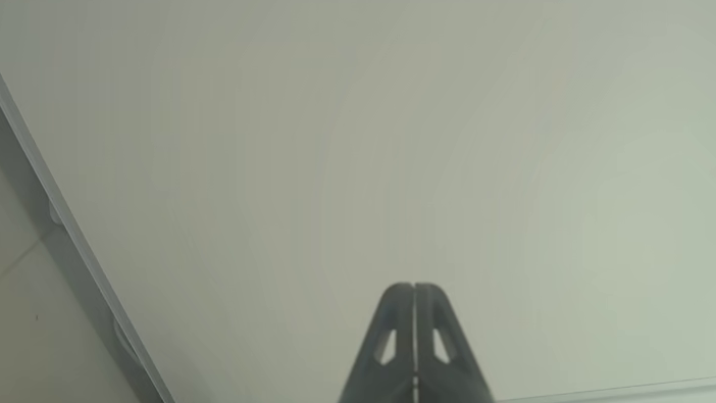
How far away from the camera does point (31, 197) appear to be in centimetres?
72.4

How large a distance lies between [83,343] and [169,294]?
0.206 metres

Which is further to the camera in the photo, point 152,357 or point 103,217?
point 152,357

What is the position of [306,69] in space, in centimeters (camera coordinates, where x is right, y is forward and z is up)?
(-5.9, 63.5, 15.6)

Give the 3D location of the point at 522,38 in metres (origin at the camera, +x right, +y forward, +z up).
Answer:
(0.199, 0.606, 0.197)

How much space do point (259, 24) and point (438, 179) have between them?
0.291 metres

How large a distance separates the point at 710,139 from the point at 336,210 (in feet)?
1.758

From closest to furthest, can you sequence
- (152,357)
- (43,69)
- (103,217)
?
(43,69), (103,217), (152,357)

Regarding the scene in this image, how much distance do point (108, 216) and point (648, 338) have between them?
0.896 meters

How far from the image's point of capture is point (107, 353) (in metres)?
0.928

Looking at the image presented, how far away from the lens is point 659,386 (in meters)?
0.868

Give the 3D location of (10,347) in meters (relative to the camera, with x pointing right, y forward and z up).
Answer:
(-0.476, 0.714, -0.201)

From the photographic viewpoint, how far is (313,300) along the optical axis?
0.801 meters

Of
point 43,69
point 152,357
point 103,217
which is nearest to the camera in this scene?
point 43,69

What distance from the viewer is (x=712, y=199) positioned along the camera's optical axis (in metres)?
0.690

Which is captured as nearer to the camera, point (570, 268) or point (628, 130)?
point (628, 130)

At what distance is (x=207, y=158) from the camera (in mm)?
692

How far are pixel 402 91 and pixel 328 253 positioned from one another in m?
0.264

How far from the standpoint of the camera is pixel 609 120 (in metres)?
0.647

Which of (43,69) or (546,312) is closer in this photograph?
(43,69)

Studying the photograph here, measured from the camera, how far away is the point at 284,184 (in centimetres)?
70.6

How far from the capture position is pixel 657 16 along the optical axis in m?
0.586

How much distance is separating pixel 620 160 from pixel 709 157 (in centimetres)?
13.1
